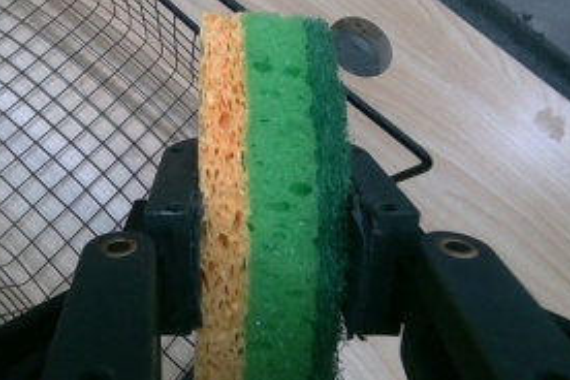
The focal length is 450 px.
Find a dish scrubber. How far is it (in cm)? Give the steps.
Location: (271, 137)
Edge pixels: (206, 203), (346, 206)
Size in pixels = sqrt((346 - 206)**2 + (206 - 203)**2) = 140 px
Physical size ~ 2.5 cm
Distance from the camera = focal length * physical size / size in pixels = 450 * 2.5 / 140 = 8.0 cm
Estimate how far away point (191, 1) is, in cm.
30.3
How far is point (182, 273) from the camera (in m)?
0.08
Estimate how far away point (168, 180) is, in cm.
8.5
